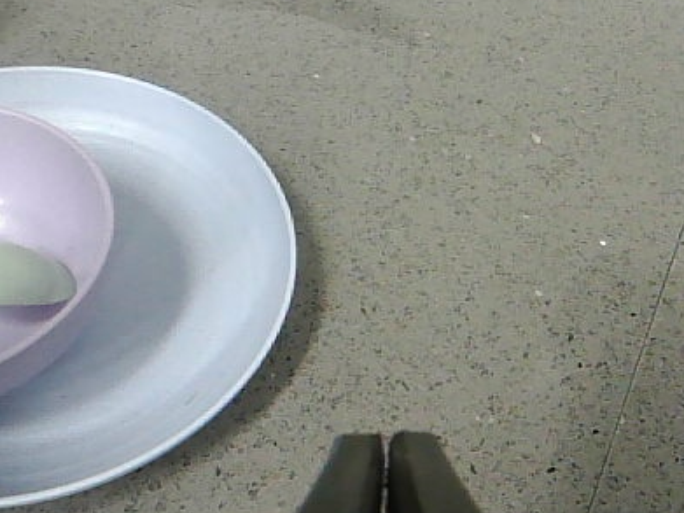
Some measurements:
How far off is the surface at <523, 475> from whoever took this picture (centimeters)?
Roughly 34 cm.
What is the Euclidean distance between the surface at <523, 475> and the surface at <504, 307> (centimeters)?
About 8 cm apart.
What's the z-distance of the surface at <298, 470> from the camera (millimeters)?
The camera is 328 mm from the surface at <298, 470>.
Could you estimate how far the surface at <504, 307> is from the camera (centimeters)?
Its depth is about 39 cm.
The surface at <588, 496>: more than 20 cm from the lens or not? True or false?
True.
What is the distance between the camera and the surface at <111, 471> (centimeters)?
It's 30 cm away.
